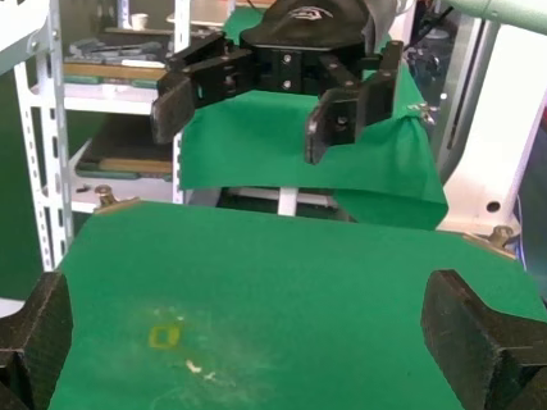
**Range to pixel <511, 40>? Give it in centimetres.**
181.4 cm.

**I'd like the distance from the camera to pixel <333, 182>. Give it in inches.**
56.7 in.

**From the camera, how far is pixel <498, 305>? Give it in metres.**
0.695 m.

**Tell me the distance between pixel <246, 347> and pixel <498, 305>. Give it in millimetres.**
322 mm.

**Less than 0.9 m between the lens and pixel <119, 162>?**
No.

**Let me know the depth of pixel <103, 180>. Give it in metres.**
1.837 m.

